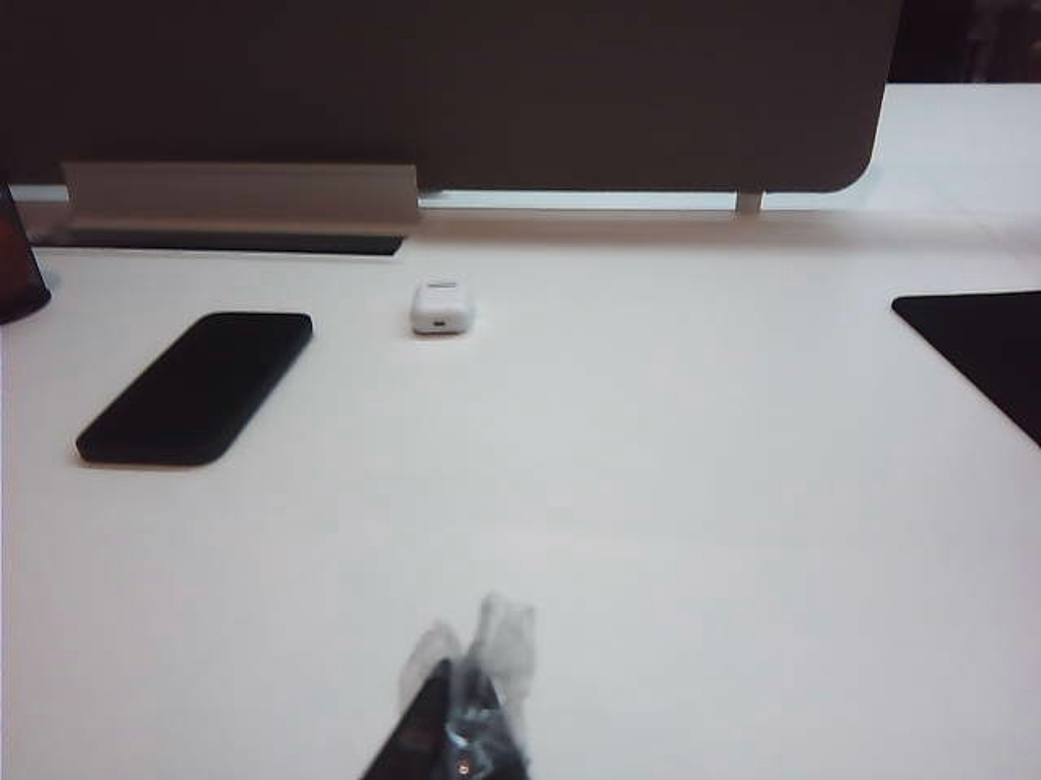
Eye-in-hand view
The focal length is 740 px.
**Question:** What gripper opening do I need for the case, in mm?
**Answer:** 43 millimetres

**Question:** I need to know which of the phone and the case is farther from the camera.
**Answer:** The case

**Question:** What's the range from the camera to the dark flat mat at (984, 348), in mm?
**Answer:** 473 millimetres

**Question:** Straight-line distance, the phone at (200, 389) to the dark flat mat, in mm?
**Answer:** 487 millimetres

